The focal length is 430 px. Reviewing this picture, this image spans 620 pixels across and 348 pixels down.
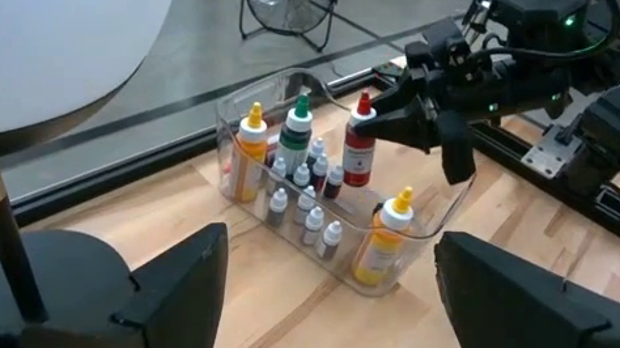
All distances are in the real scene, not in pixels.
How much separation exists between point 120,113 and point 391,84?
5.227 feet

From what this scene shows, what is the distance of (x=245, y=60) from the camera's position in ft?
8.514

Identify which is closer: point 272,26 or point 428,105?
point 428,105

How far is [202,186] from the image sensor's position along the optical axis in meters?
0.492

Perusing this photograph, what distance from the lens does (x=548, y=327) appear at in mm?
67

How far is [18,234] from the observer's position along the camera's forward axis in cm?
27.1

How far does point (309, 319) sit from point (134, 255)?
0.584ft

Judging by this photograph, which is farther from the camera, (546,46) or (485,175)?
(485,175)

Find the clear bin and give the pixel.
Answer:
(451, 198)

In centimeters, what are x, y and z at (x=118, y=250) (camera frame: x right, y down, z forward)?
(-18.5, 7.4, 40.2)

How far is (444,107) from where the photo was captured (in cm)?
42.0

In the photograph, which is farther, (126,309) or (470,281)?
(470,281)

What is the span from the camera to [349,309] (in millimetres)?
412

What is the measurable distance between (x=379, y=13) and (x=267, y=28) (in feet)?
4.059

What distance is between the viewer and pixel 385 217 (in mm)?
381

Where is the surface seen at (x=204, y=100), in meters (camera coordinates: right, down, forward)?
(-0.551, -0.386, 2.193)

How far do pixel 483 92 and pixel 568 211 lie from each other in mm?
313

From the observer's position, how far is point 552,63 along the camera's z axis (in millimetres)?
387
